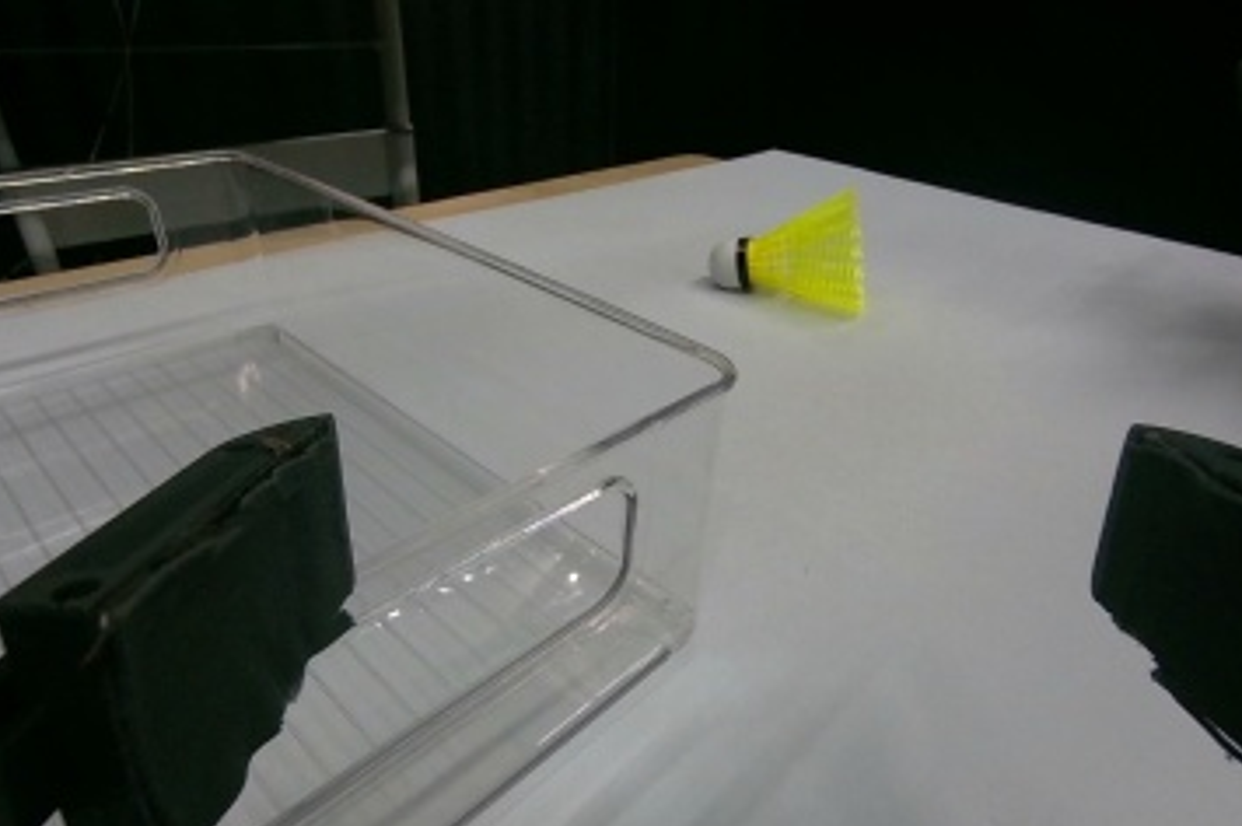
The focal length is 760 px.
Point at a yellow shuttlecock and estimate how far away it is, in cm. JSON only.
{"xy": [799, 257], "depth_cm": 39.3}
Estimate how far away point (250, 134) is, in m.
1.765
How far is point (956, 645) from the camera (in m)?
0.208
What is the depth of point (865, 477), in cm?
27.2
